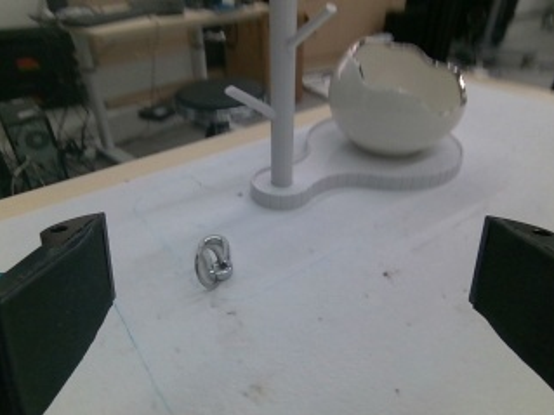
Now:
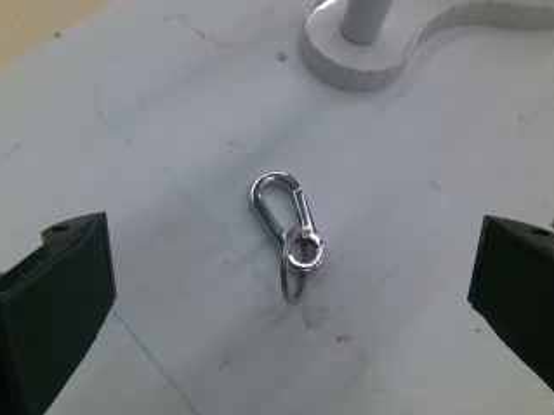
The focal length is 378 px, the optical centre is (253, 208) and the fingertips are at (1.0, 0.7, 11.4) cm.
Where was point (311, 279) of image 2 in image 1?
[222, 284]
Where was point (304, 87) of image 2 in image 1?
[248, 207]
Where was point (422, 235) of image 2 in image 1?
[297, 271]
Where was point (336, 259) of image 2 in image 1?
[240, 277]
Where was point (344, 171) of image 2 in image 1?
[258, 240]
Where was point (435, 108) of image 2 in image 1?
[322, 218]
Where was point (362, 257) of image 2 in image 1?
[255, 277]
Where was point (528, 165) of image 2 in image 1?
[374, 246]
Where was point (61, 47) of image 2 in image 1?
[126, 185]
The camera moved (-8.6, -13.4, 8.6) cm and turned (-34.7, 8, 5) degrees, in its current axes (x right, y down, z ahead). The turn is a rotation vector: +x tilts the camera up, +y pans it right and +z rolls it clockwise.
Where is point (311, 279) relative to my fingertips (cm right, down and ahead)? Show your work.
In image 1: (222, 284)
Lens distortion: small
Without the rotation = (222, 284) rotated by (34.7, -8, -5) degrees = (159, 49)
Parallax in y = 49 − 279 = -230 px
Pixels from centre = 49 − 208 = -159 px
Depth = (focal length × move down − pixels from centre × move ahead) / parallax = (378 × (-13.4) − (-159) × 8.6) / (-230) = (-5065.2 − (-1367.4)) / (-230) = -3697.8 / (-230) = 16.1 cm
Right of the camera = (x − centre x) × depth / focal length = (311 − 253) × 16.1 / 378 = 2.5 cm
Down from the camera = (y − centre y) × depth / focal length = (279 − 208) × 16.1 / 378 = 3.0 cm
From the fingertips = (right, down, depth) − fingertips = (2.5, 3.0, 16.1) − (1.0, 0.7, 11.4) = (1.5, 2.3, 4.7) cm
Between the fingers? no
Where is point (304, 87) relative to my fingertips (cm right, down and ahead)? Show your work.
In image 1: (248, 207)
Lens distortion: small
Without the rotation = (248, 207) rotated by (34.7, -8, -5) degrees = (174, -54)
Parallax in y = -54 − 87 = -141 px
Pixels from centre = -54 − 208 = -262 px
Depth = (focal length × move down − pixels from centre × move ahead) / parallax = (378 × (-13.4) − (-262) × 8.6) / (-141) = (-5065.2 − (-2253.2)) / (-141) = -2812 / (-141) = 19.9 cm
Right of the camera = (x − centre x) × depth / focal length = (304 − 253) × 19.9 / 378 = 2.7 cm
Down from the camera = (y − centre y) × depth / focal length = (87 − 208) × 19.9 / 378 = -6.4 cm
From the fingertips = (right, down, depth) − fingertips = (2.7, -6.4, 19.9) − (1.0, 0.7, 11.4) = (1.7, -7.1, 8.5) cm
Between the fingers? no
